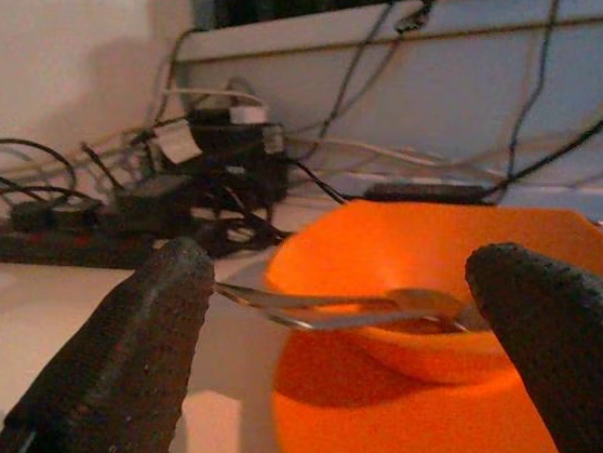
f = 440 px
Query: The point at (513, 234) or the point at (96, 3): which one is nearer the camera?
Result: point at (513, 234)
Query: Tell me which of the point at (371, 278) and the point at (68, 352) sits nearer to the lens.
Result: point at (68, 352)
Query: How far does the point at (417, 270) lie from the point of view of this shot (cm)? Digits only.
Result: 30.4
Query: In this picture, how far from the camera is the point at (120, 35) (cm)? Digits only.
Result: 64.5
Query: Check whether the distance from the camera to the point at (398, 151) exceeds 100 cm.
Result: No.
